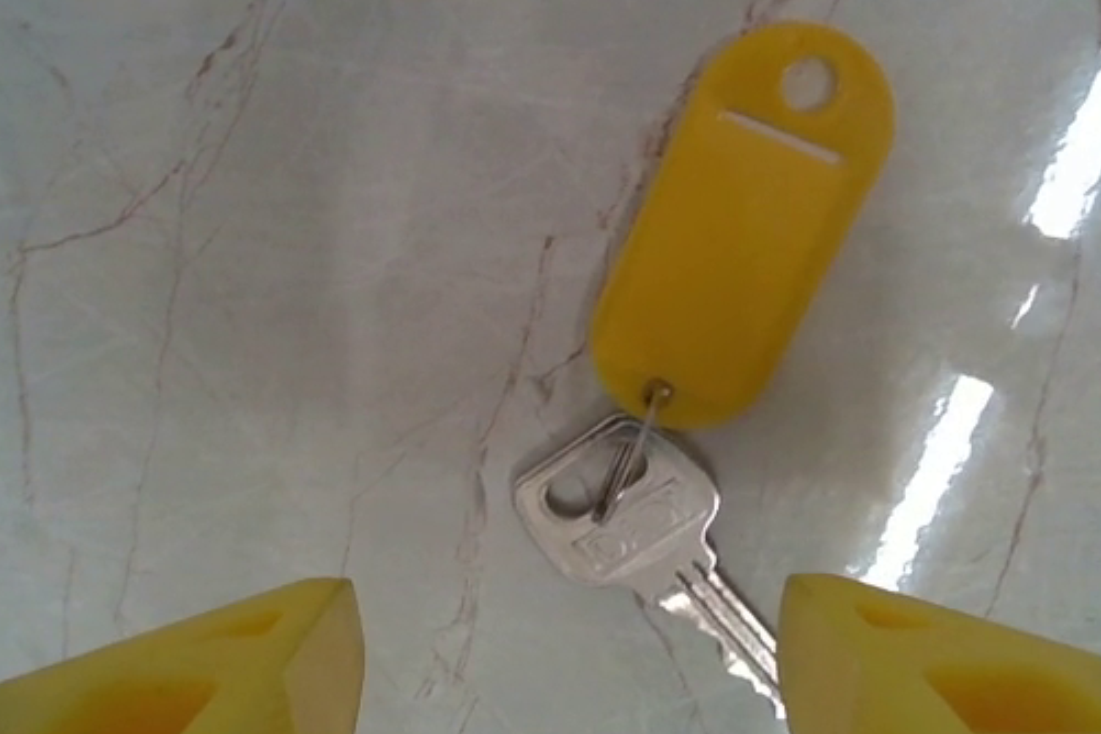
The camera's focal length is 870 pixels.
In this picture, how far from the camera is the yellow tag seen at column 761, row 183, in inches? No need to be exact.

4 in

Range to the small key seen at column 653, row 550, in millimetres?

113 mm

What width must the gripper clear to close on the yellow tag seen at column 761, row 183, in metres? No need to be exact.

0.02 m

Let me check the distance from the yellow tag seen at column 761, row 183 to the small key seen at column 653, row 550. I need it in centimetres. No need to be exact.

5 cm

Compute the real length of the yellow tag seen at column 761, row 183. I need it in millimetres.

43 mm

